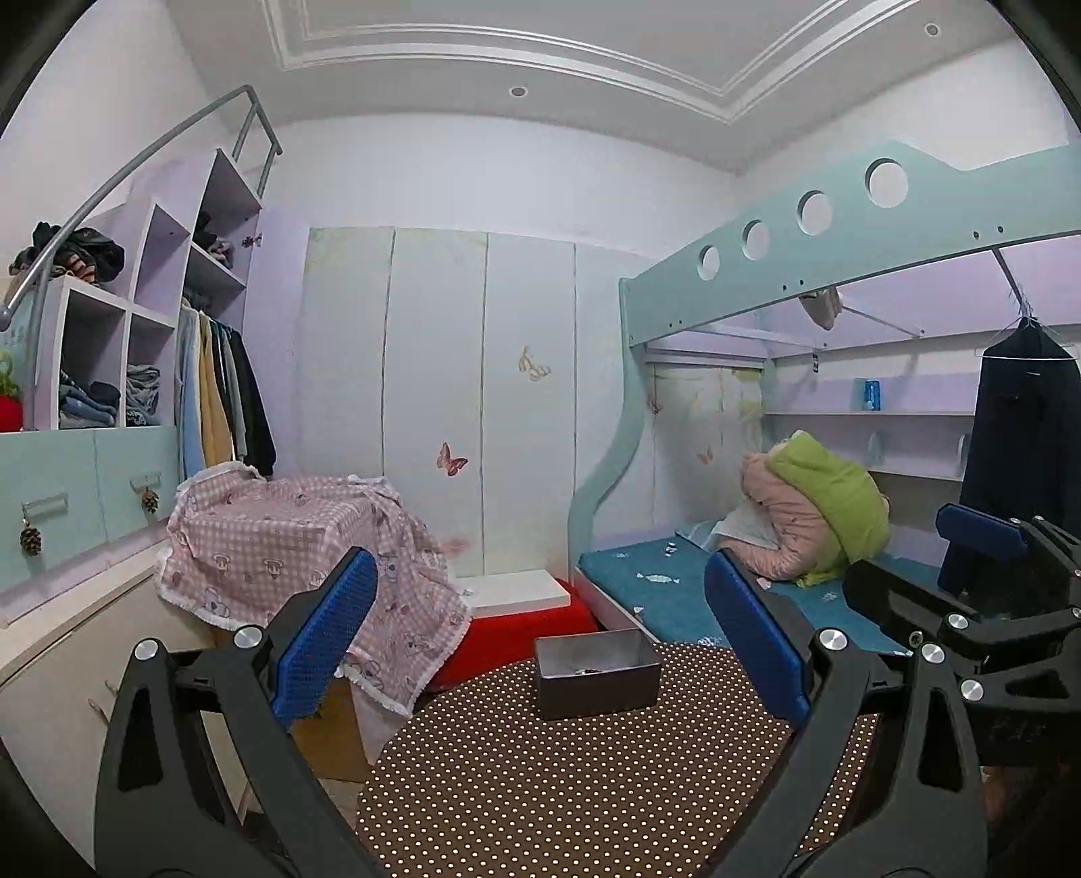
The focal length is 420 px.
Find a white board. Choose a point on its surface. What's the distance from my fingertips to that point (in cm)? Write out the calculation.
Where the fingertips would meet: at (540, 543), depth ~ 13.1 cm
White board: at (527, 473), depth ~ 171.3 cm
Forward = object depth - fingertip depth = 171.3 - 13.1 = 158.2 cm
Right of the fingertips ~ -5.6 cm
Down from the fingertips ~ 12.6 cm
Distance = sqrt(forward**2 + right**2 + down**2) = sqrt(158.2**2 + (-5.6)**2 + 12.6**2) = 158.8 cm
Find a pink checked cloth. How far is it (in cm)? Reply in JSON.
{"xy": [249, 541], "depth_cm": 75.5}
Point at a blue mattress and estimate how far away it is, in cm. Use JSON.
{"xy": [673, 605], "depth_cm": 123.2}
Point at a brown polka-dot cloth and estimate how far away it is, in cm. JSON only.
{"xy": [482, 787], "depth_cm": 28.6}
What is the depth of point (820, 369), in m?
1.703
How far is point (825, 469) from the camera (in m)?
1.310
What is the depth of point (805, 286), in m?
0.833
